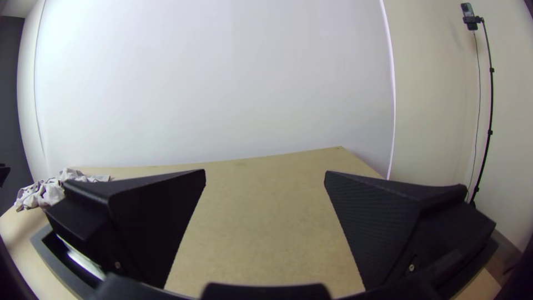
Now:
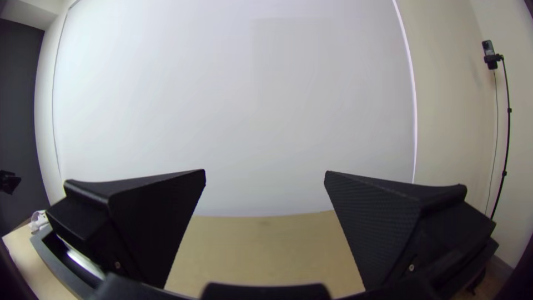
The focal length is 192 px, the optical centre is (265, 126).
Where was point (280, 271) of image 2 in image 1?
[256, 203]
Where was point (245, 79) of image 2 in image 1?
[218, 21]
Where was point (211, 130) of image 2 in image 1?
[185, 73]
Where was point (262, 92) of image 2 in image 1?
[234, 32]
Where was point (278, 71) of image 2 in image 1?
[250, 13]
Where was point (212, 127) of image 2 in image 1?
[186, 69]
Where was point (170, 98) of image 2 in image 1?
[146, 47]
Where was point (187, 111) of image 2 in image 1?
[162, 57]
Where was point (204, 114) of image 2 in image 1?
[178, 58]
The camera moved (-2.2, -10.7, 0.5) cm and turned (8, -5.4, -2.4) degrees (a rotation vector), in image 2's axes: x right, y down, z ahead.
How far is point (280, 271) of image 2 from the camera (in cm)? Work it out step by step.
In image 1: (256, 203)
Lens distortion: too large to triangulate
Depth by eye ≈ 30.0 cm
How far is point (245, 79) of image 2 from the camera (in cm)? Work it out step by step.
In image 1: (218, 21)
Lens distortion: too large to triangulate
Depth by eye ≈ 54.1 cm
